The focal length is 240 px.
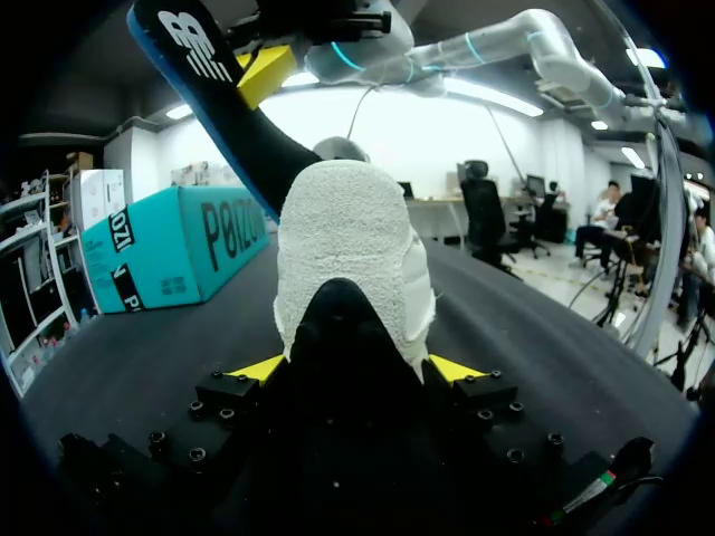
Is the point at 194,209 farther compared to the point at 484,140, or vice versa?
the point at 484,140

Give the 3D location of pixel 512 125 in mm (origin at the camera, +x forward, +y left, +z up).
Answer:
(2884, -2717, 2624)

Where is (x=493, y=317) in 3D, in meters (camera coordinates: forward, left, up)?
(0.179, -0.117, -0.038)

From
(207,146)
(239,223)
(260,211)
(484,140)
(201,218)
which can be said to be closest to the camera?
(201,218)

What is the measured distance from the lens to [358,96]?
255.3 cm

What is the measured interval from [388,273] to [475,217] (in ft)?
6.44

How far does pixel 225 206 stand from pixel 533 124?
5.21 m

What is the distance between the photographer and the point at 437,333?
0.561 feet

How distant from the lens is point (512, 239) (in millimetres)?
1692

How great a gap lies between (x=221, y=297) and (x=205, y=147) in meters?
3.47

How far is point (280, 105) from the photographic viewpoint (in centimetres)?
245.9

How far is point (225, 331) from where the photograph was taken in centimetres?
19.8

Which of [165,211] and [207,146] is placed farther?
[207,146]

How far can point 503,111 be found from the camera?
9.139 feet

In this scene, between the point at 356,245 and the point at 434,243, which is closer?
the point at 356,245

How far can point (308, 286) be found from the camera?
0.307 feet

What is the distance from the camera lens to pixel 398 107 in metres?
2.66

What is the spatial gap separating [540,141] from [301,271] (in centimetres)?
529.4

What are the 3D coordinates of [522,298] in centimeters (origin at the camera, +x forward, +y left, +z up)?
(20.2, -17.1, -2.6)

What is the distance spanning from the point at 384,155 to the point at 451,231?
152.9 centimetres

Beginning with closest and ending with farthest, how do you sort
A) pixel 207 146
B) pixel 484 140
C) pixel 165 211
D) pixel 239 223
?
pixel 165 211, pixel 239 223, pixel 207 146, pixel 484 140

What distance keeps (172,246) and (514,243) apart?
2.13 m

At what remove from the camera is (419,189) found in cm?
305.0
